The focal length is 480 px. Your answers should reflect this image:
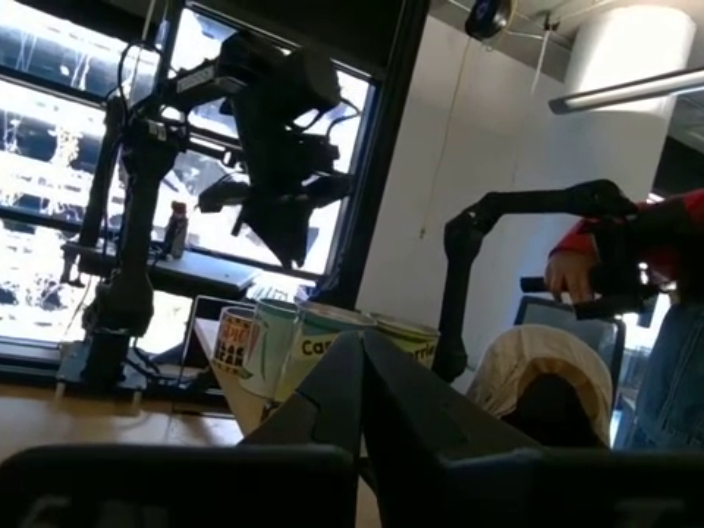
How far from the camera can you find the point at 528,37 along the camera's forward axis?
2.96 m

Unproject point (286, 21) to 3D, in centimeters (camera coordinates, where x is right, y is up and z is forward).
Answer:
(-37.5, 137.7, 266.8)

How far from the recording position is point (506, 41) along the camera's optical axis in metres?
2.91

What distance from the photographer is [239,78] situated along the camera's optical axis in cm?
53.6

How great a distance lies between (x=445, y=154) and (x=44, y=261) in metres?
2.36

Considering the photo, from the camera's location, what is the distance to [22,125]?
7.926 ft

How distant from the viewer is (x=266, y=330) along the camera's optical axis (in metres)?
0.43

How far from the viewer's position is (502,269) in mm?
2942

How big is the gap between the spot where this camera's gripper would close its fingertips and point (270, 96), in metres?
0.45

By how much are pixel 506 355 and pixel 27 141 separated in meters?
2.62

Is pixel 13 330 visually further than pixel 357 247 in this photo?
Yes

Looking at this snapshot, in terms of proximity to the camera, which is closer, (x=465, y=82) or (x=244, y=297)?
(x=244, y=297)

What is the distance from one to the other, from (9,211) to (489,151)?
2752 millimetres

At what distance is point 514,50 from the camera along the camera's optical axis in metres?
2.93

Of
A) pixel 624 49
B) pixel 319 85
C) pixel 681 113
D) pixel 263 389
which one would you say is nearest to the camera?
pixel 263 389

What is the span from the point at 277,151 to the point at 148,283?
334 mm

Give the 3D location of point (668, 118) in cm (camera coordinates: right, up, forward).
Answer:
(197.0, 91.5, 313.7)

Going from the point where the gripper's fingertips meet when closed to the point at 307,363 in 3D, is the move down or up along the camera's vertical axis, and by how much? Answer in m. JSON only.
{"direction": "down", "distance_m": 0.056}

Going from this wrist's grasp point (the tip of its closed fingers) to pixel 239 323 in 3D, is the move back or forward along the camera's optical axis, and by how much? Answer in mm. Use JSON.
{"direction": "forward", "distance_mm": 348}

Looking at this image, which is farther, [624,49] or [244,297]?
[624,49]

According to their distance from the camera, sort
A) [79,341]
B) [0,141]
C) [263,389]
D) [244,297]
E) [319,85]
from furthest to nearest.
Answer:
[0,141] > [244,297] > [79,341] > [319,85] > [263,389]

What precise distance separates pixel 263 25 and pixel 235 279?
2030mm

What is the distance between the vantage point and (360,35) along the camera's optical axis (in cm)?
282.1

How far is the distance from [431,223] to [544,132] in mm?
950

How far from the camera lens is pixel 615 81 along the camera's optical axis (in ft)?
9.30

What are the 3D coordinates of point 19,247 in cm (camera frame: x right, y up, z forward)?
(-183.1, 9.4, 244.6)

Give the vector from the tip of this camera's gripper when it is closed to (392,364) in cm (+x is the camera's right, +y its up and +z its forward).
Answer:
(0.7, 0.2, -2.4)
